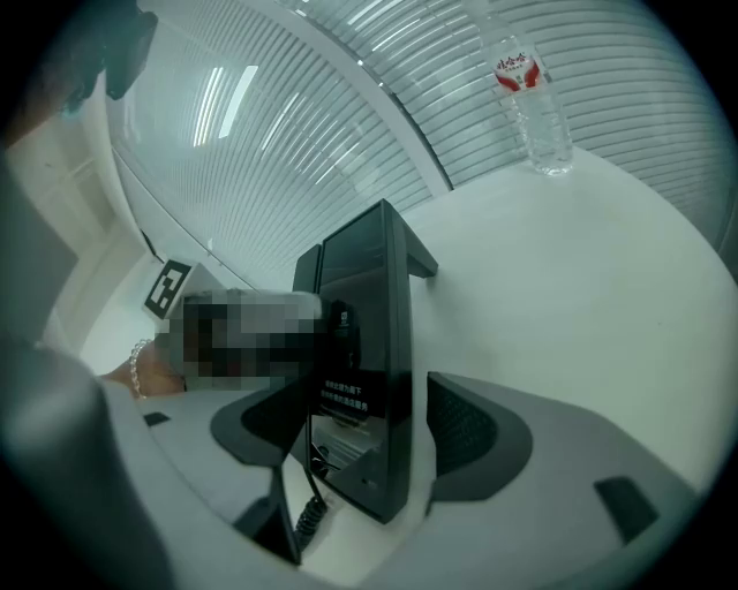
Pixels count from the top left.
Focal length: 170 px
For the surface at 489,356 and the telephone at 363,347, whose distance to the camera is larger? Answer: The surface at 489,356
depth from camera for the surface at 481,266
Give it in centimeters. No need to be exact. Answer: 17 cm
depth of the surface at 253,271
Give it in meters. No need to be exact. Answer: 0.81 m
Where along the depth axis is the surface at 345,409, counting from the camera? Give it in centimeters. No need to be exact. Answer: 10 cm
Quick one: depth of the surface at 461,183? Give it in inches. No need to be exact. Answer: 11 in
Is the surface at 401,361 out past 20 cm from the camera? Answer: No
